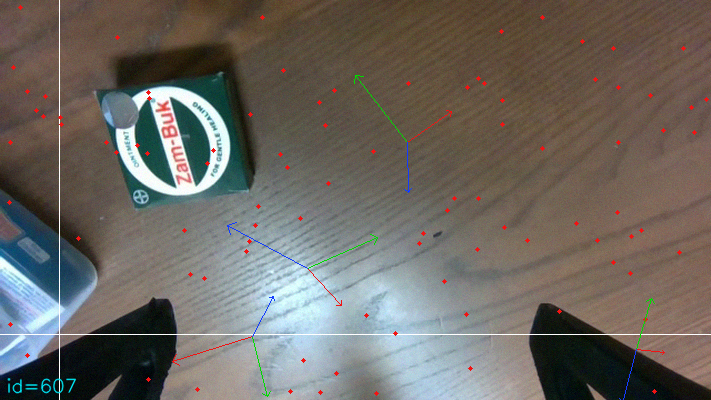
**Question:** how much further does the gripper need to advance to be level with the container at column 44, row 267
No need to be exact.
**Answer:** approx. 9 cm

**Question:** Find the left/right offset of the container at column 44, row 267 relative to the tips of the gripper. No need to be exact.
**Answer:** left by 17 cm

